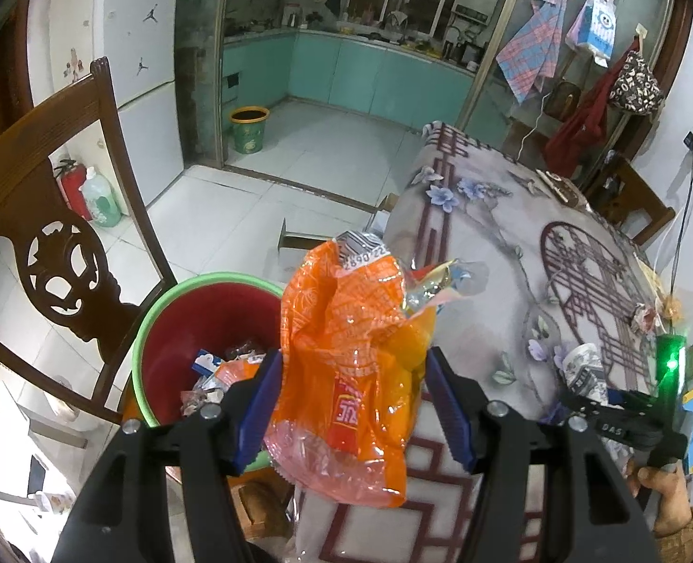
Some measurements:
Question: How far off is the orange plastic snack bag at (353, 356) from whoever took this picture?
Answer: The depth is 9.4cm.

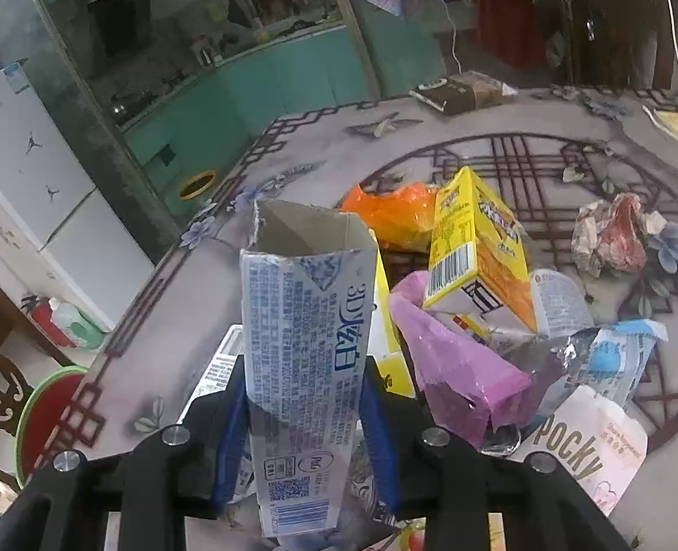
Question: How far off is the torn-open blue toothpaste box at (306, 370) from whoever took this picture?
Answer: The depth is 9.7cm.

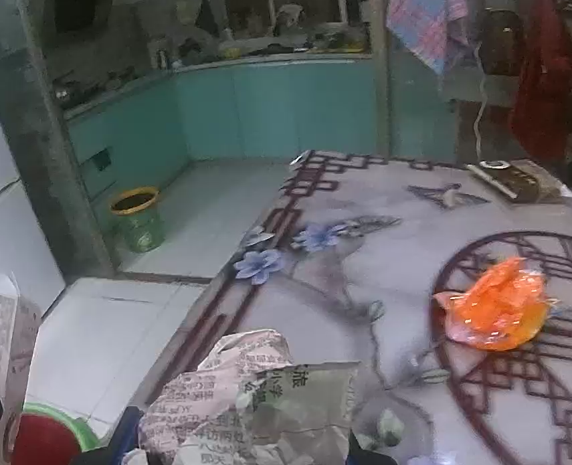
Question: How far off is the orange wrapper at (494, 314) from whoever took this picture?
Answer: The depth is 33.1cm.

